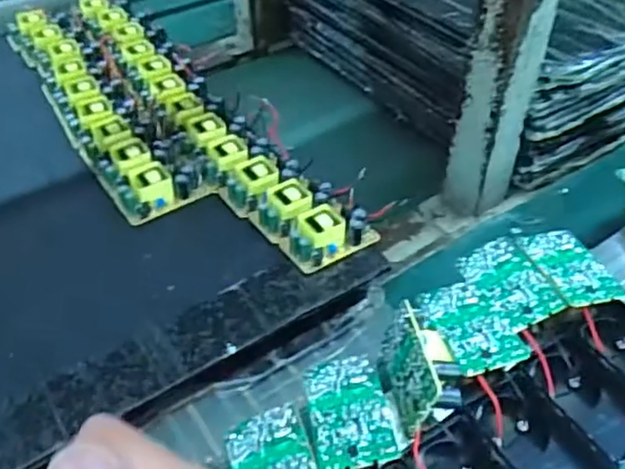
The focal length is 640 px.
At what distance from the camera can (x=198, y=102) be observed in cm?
54.6

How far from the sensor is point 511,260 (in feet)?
1.245

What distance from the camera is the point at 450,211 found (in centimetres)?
53.0

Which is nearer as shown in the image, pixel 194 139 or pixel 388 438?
pixel 388 438

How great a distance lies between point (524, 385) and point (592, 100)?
28.0 cm

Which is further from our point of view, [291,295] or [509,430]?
[291,295]

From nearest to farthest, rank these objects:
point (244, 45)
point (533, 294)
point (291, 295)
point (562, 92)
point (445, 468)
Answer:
point (445, 468)
point (533, 294)
point (291, 295)
point (562, 92)
point (244, 45)

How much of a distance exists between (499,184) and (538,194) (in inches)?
2.14

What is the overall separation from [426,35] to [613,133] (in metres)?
0.191

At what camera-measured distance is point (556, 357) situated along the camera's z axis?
351 mm

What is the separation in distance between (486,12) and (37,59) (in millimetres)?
422

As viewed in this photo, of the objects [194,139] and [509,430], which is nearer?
[509,430]

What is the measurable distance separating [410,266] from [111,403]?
23.4 centimetres

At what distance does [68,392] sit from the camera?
371mm

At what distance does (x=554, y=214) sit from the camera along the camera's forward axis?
20.90 inches

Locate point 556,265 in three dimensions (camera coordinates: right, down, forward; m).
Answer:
(0.143, 0.018, 0.371)

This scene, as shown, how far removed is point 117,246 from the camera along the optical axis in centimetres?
45.8

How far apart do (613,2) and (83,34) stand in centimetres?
49.6

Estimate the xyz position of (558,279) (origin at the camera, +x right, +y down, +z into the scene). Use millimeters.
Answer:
(140, 25, 361)

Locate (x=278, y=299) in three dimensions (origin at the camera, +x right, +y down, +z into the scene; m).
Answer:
(-0.022, 0.042, 0.417)

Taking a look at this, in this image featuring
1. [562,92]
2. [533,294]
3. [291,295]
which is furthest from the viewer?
[562,92]

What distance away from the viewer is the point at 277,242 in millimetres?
455

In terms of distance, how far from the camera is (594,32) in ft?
1.669
